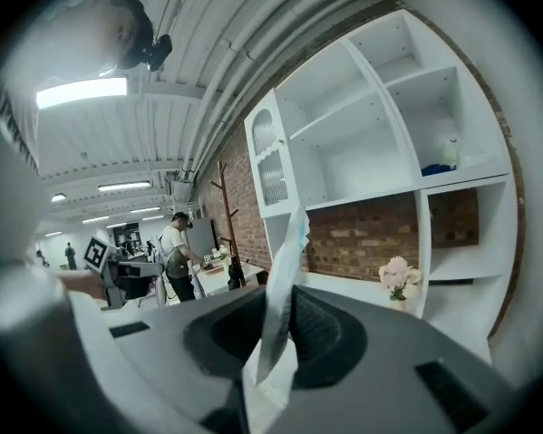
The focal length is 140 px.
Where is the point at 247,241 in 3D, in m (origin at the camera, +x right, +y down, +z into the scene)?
(-0.299, 0.299, 1.646)

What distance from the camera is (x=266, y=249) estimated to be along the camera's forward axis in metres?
1.355

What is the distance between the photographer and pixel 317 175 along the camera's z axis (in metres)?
0.657

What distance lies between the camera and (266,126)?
636 millimetres

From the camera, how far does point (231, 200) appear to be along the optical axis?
70.90 inches

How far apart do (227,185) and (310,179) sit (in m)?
1.510

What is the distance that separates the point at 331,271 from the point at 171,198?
4974 mm

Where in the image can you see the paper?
(284,286)

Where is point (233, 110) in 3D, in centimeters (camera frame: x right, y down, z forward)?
(-44.6, -122.6, 133.6)

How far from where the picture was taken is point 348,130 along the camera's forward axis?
50.7cm

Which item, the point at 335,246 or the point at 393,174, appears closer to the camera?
the point at 393,174

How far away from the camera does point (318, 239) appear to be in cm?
87.1

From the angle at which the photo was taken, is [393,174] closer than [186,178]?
Yes

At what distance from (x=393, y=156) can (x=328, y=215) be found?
467mm

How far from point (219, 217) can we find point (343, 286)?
2.070 m

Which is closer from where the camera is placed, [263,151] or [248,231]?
[263,151]

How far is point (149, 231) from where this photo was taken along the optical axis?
3779 mm

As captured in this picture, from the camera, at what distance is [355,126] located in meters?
0.469
